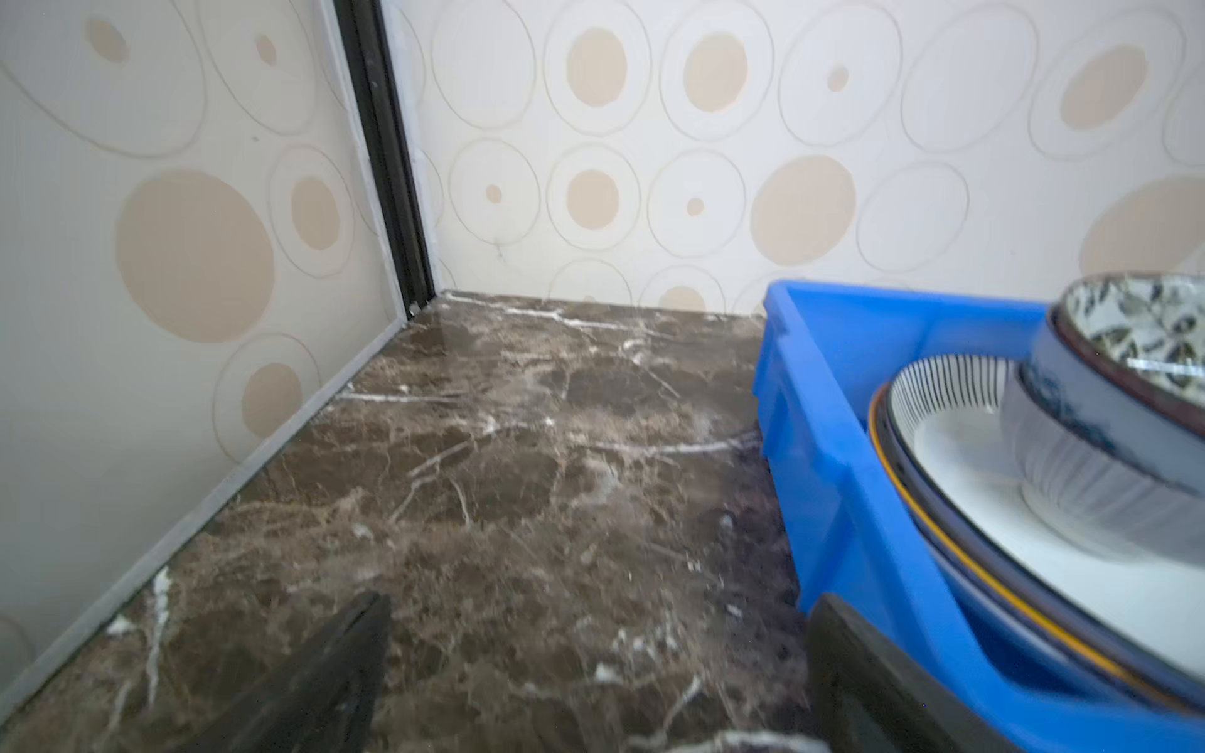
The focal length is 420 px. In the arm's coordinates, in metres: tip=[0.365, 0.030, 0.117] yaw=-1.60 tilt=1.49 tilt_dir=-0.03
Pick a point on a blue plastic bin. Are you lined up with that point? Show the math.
Blue plastic bin: at (843, 336)
Where the gripper would land if lowered vertically: below the picture
Offset right in the picture ≈ 0.171 m
Offset up in the picture ≈ 0.203 m
Picture right, in the arm's axes = (cos(yaw), sin(yaw)) = (cos(-1.60), sin(-1.60)) = (-0.029, -1.000)
Picture up, in the arm's axes = (-sin(yaw), cos(yaw)) = (1.000, -0.029)
Move = offset right × picture right + offset up × picture up = 0.171 × (-0.029, -1.000) + 0.203 × (1.000, -0.029) = (0.198, -0.177) m
Goal = tip + move = (0.365, 0.030) + (0.198, -0.177) = (0.563, -0.147) m
Length of the move = √(0.198² + (-0.177)²) = 0.266 m
Lined up (within 0.02 m)? 0.266 ≥ 0.02, so no
